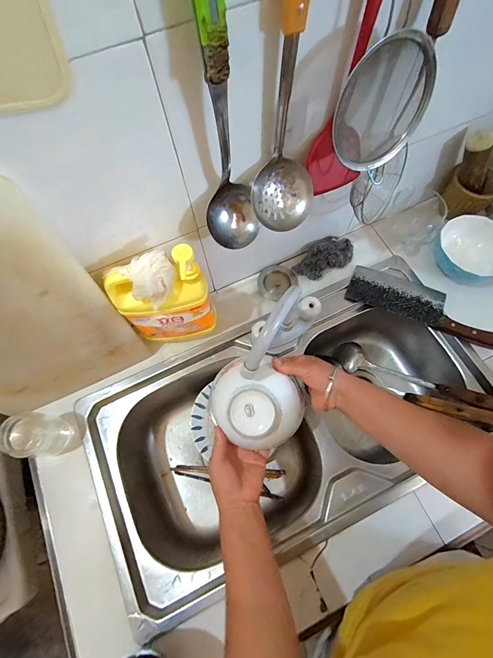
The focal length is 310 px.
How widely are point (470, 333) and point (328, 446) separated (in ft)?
1.128

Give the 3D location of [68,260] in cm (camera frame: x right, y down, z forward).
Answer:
(-22.4, -8.6, 39.6)

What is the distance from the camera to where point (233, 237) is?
0.464 meters

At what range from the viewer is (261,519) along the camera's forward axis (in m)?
0.425

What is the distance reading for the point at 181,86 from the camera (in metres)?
0.313

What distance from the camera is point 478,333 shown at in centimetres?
58.9

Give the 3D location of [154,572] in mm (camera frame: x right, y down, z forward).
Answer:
(-154, 405, 523)

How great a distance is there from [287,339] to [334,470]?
0.830 feet

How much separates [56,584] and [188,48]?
2.487 ft

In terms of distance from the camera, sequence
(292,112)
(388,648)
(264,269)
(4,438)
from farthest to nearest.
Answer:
(264,269) > (4,438) > (292,112) > (388,648)

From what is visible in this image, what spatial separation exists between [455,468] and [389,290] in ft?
1.259

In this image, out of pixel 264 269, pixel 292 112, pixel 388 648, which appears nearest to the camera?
pixel 388 648

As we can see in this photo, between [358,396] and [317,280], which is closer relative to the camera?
[358,396]

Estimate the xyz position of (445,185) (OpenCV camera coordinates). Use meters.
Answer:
(0.418, -0.300, 0.658)

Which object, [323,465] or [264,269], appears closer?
[323,465]

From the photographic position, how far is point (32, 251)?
1.202 ft

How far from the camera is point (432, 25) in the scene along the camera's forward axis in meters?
0.338

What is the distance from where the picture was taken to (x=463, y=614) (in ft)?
0.809

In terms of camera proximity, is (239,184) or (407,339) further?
(407,339)

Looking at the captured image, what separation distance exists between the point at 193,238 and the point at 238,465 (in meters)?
0.360

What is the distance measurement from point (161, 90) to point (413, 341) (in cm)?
68.7

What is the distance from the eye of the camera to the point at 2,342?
45.4 cm

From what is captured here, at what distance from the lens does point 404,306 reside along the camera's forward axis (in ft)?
2.087
